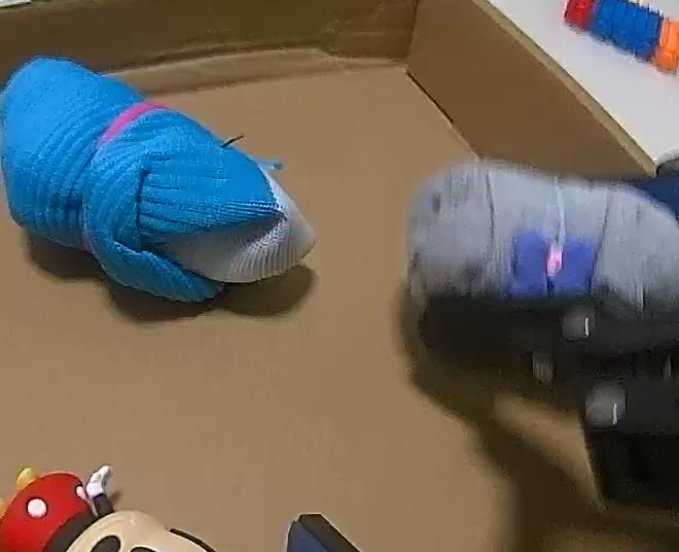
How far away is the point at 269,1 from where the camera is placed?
0.877ft

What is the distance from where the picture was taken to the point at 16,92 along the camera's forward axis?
7.86 inches

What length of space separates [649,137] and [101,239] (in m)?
0.251

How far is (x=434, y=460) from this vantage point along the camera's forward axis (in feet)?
0.614

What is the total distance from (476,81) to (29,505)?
20.8cm

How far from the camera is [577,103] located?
0.762ft

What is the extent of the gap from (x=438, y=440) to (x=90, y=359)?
91mm

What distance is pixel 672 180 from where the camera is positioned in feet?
0.599

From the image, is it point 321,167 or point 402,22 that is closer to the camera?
point 321,167

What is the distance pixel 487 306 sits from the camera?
16.2 centimetres

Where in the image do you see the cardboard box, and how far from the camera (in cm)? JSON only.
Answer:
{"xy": [499, 62], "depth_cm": 25.8}

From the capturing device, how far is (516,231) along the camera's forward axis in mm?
162

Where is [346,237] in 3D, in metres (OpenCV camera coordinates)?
(0.002, -0.012, 0.233)

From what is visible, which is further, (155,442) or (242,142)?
(242,142)

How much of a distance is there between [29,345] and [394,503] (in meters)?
0.101

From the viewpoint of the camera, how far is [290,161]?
25.3cm

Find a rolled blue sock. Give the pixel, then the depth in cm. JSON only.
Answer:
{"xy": [129, 196], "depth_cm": 17.0}

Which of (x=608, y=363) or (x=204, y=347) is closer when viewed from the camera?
(x=608, y=363)

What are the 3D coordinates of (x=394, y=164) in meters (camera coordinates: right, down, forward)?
(0.020, -0.038, 0.262)
